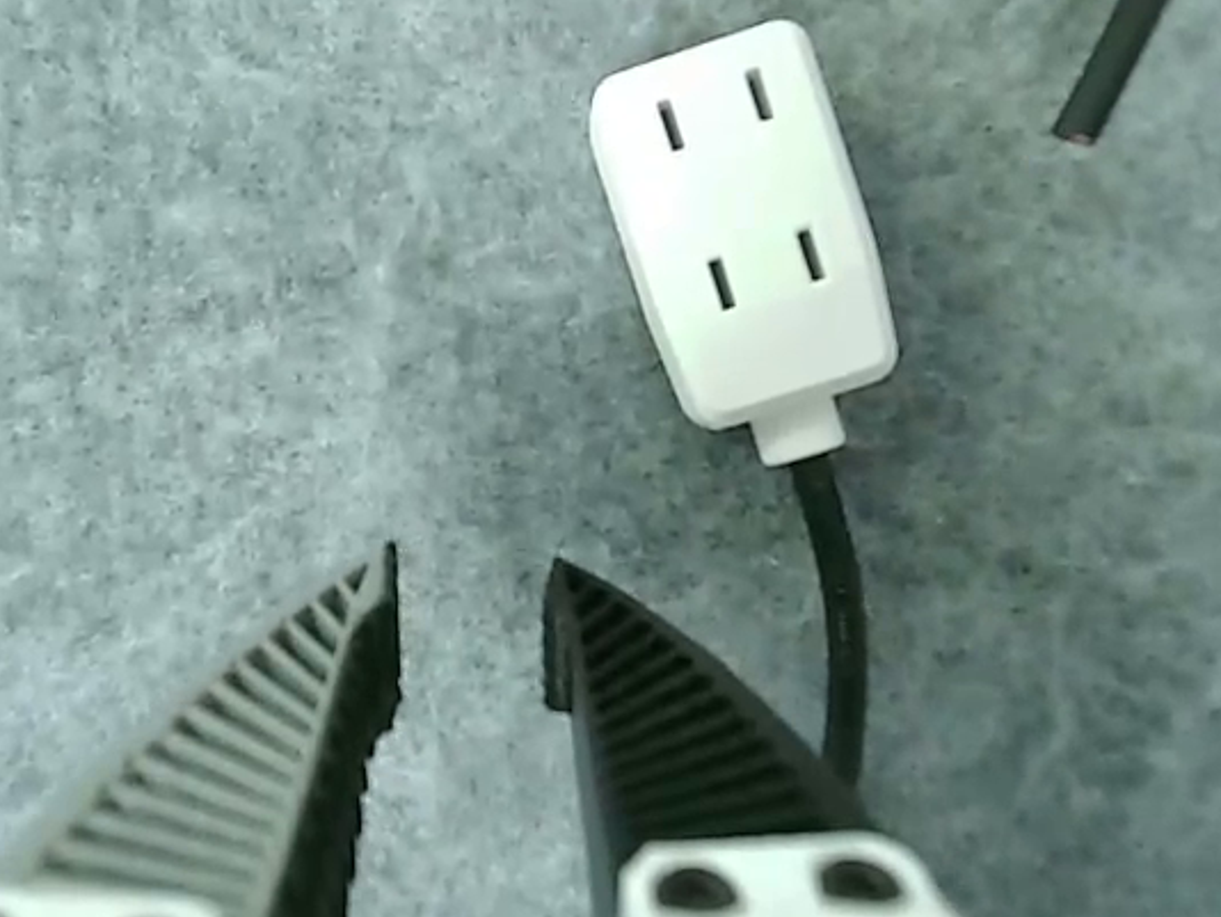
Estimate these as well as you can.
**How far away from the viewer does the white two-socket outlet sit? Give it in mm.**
123 mm

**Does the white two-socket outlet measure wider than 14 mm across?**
yes

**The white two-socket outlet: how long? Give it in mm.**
51 mm

